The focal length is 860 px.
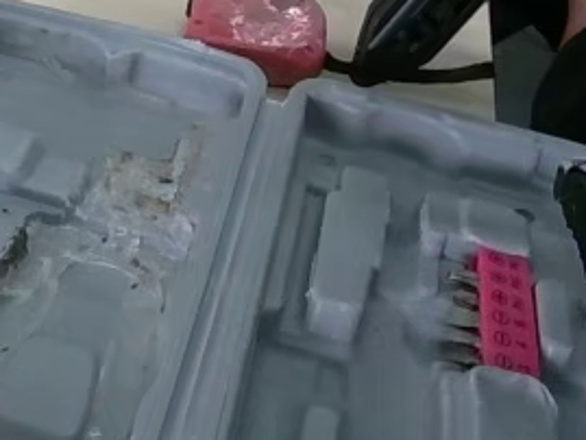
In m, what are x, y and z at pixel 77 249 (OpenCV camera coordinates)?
(-0.067, 0.009, 0.258)

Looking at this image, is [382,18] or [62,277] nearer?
[62,277]

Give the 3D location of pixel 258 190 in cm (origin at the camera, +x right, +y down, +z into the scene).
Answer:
(-1.2, -0.9, 27.4)

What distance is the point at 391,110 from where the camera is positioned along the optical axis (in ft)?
1.021

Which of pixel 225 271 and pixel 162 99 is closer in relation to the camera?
pixel 225 271

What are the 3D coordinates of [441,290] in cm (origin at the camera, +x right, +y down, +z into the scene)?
(4.4, 2.1, 27.1)

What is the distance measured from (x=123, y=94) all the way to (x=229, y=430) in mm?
143

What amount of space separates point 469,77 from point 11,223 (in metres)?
0.201

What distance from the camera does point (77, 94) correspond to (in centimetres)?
30.3

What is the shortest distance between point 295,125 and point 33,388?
0.414 feet

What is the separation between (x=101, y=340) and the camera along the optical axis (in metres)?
0.239

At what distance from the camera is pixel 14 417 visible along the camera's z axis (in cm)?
21.8

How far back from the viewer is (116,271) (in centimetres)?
25.6

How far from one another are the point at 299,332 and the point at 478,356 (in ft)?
0.167

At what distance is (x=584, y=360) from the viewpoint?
0.840 feet

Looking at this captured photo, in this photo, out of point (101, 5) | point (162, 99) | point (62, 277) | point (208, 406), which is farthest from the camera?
point (101, 5)

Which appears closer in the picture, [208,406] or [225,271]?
[208,406]

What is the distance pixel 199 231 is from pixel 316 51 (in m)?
0.115

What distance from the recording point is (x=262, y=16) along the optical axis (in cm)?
35.3

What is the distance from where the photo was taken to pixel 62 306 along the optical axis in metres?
0.244

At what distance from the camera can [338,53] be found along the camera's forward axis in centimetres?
36.6

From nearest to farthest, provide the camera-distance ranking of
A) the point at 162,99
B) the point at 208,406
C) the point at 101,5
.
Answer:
the point at 208,406 < the point at 162,99 < the point at 101,5

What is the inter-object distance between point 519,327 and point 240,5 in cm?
17.9
